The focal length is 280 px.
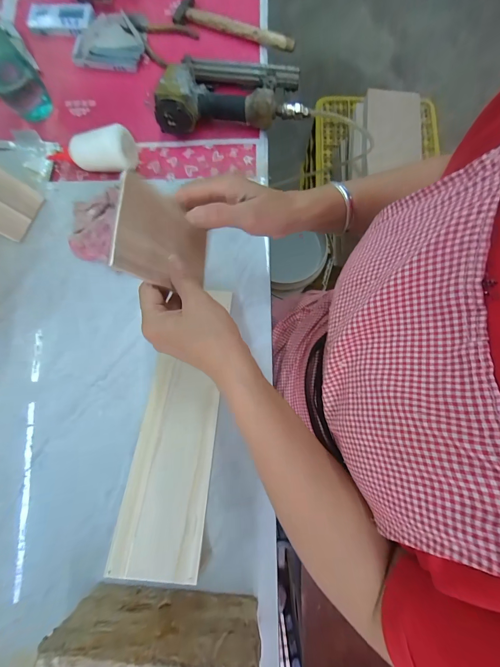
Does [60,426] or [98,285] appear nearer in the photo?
[60,426]

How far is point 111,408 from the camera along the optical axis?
39.2 centimetres

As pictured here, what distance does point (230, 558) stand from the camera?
361 millimetres

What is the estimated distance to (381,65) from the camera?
4.842 ft

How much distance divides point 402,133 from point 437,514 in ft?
2.737

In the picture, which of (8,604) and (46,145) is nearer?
(8,604)

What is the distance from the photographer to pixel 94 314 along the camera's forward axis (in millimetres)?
427

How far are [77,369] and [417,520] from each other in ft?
1.422

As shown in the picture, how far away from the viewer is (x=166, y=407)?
1.114 feet

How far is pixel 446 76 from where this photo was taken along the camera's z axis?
1.534 metres

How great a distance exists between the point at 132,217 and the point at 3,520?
1.469 feet

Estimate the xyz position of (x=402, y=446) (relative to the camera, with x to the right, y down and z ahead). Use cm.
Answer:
(9.3, 6.9, 16.8)

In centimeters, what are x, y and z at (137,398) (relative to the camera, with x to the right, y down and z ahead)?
(-15.8, 9.2, 38.9)

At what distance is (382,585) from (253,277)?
0.367m

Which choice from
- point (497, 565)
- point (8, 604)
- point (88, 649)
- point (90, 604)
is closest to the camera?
point (497, 565)

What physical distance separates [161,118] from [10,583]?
2.310 ft

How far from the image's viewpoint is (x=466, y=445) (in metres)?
0.140

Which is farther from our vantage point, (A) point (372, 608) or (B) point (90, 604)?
(B) point (90, 604)

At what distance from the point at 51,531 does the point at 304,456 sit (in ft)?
1.259

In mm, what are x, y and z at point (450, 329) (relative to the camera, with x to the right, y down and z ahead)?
(125, -3, 172)

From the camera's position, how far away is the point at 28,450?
15.38 inches

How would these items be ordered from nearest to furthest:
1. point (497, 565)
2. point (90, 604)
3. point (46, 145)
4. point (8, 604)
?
point (497, 565) < point (90, 604) < point (8, 604) < point (46, 145)

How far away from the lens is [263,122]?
47.1 cm
